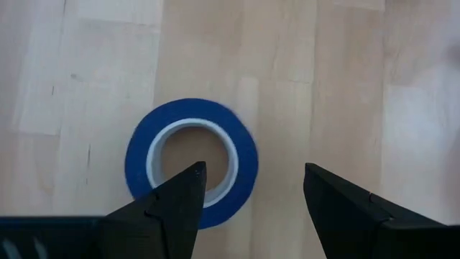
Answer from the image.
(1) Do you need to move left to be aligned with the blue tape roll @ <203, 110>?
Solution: yes
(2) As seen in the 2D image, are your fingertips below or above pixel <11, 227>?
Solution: above
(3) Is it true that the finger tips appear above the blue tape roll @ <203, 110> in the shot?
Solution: no
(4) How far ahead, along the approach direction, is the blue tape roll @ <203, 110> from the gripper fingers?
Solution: 7mm
